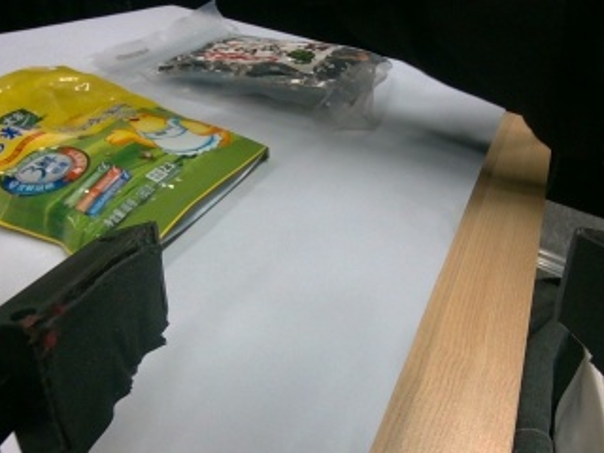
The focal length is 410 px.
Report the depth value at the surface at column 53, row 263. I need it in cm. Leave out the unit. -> 19.6
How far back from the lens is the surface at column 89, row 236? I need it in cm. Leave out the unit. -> 19.4
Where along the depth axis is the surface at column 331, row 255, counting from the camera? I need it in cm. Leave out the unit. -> 21.8
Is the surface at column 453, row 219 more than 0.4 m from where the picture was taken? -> no
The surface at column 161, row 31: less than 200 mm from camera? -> no
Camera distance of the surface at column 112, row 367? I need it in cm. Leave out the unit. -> 7.1
